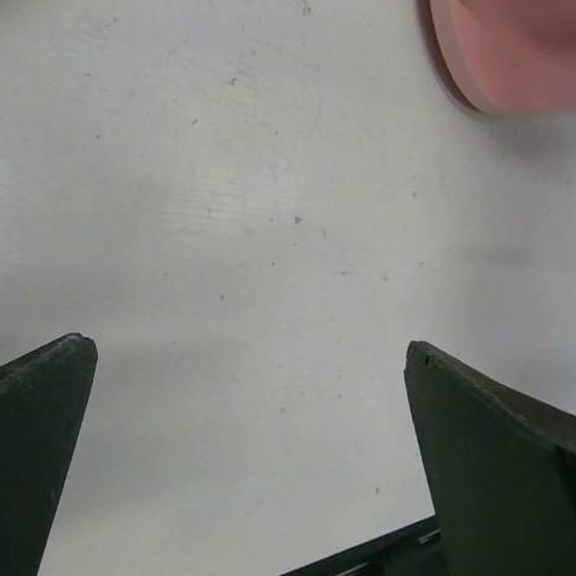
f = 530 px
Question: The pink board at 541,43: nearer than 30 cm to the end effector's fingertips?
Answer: no

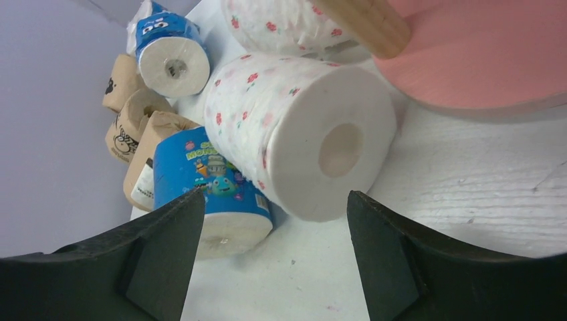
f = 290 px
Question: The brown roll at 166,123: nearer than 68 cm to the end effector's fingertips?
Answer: yes

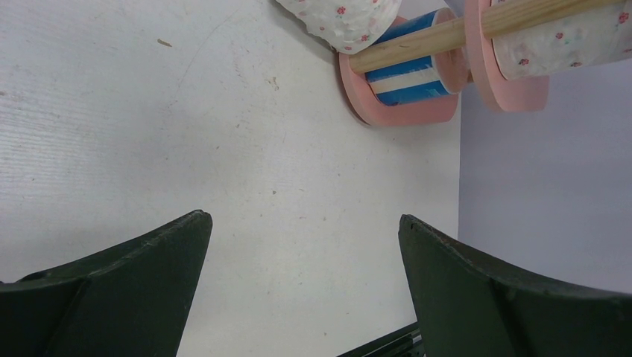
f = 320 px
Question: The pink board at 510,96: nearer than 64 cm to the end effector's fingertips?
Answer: yes

